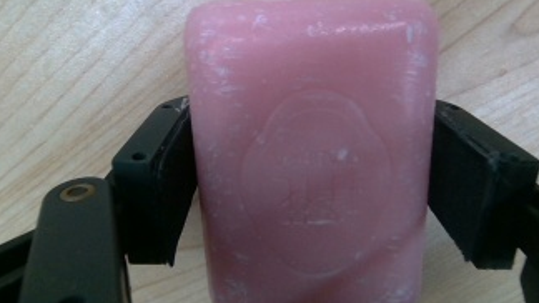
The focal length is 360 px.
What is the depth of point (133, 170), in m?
0.066
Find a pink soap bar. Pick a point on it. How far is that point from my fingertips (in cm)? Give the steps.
Where the fingertips would meet: pixel (298, 140), depth ≈ 11.4 cm
Pink soap bar: pixel (313, 67), depth ≈ 6.6 cm
Ahead = object depth - fingertip depth = 6.6 - 11.4 = -4.8 cm
Right of the fingertips ≈ -0.1 cm
Down from the fingertips ≈ -1.6 cm
Distance = sqrt(ahead^2 + right^2 + down^2) = sqrt((-4.8)^2 + (-0.1)^2 + (-1.6)^2) = 5.1 cm
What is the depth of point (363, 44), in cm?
6.5
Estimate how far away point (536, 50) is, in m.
0.099
